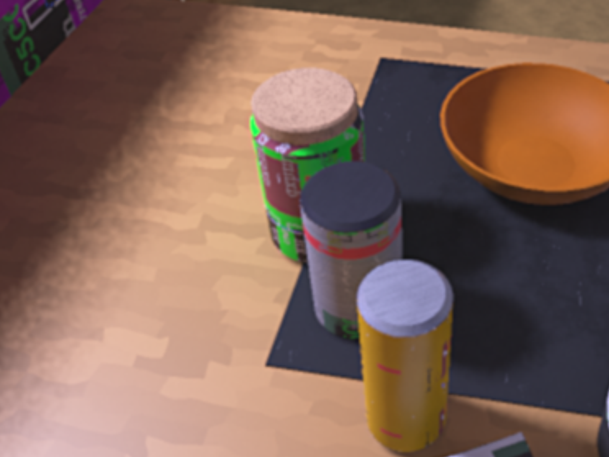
[request] Is the can at 405,352 nearer than 30 inches to the camera or not?
[reply] Yes
[request] Looking at this photo, what's the depth of the jar at 302,143? In inches, please.
[reply] 20.8
[request] From the viewpoint of this shot, is the point at 329,154 under 40 inches away?
[reply] Yes
[request] Depth estimate for the point at 470,246, please. In inches, please.
[reply] 24.2
[request] What's the camera depth reading for the point at 310,397? In inches, please.
[reply] 21.3
[request] i need the depth for the point at 433,328
In inches, please.
[reply] 16.1
[request] Tell me how far it is between the jar at 302,143 and the can at 405,352. In inches, please.
[reply] 7.0
[request] Please report the distance between the lens and the point at 595,0. In inches, please.
[reply] 83.6
